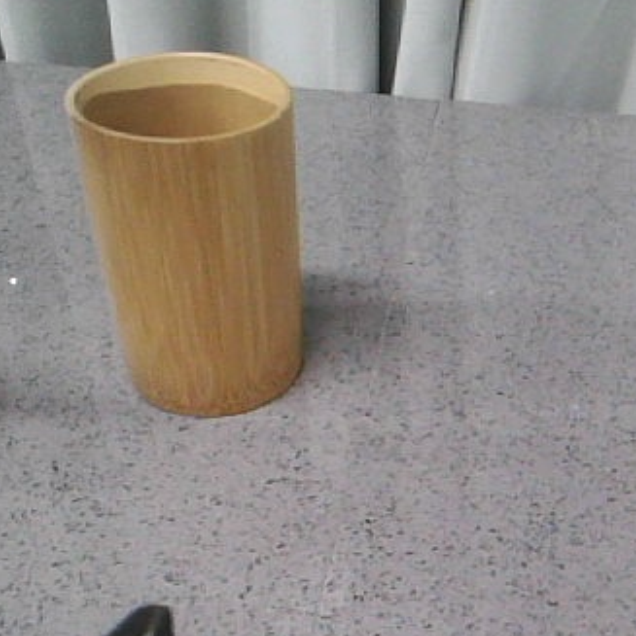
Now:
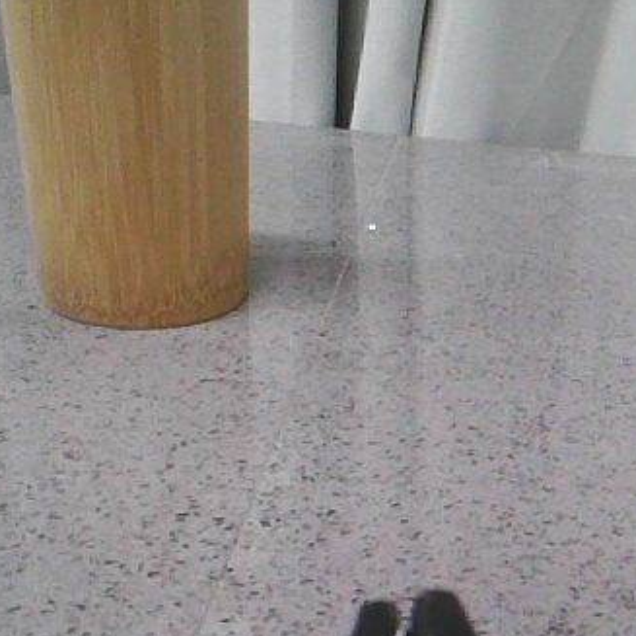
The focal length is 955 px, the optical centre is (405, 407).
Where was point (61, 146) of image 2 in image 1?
[142, 304]
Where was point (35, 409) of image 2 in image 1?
[138, 524]
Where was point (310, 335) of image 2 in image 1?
[357, 416]
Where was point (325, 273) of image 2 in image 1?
[370, 327]
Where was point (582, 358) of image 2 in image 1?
[594, 435]
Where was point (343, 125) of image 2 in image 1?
[386, 90]
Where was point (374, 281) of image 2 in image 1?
[413, 335]
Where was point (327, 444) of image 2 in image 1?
[373, 556]
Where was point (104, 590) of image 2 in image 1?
out of view
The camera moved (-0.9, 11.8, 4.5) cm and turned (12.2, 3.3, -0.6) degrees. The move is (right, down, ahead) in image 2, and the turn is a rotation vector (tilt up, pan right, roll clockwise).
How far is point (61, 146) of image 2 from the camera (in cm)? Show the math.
Match in image 1: (142, 304)
Lens distortion: small
With the camera's turn undone = (142, 304) rotated by (-12.2, -3.3, 0.6) degrees = (82, 505)
Disparity in y = 505 - 146 = 359 px
Pixels from centre = 505 - 407 = 98 px
Depth = (focal length * move down - pixels from centre * move ahead) / disparity = (955 * 11.8 - 98 * 4.5) / 359 = (11269 - 441) / 359 = 10828 / 359 = 30.2 cm
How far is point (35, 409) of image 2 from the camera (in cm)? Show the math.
Match in image 1: (138, 524)
Lens distortion: small
With the camera's turn undone = (138, 524) rotated by (-12.2, -3.3, 0.6) degrees = (60, 740)
Disparity in y = 740 - 409 = 331 px
Pixels from centre = 740 - 407 = 333 px
Depth = (focal length * move down - pixels from centre * move ahead) / disparity = (955 * 11.8 - 333 * 4.5) / 331 = (11269 - 1498.5) / 331 = 9770.5 / 331 = 29.5 cm
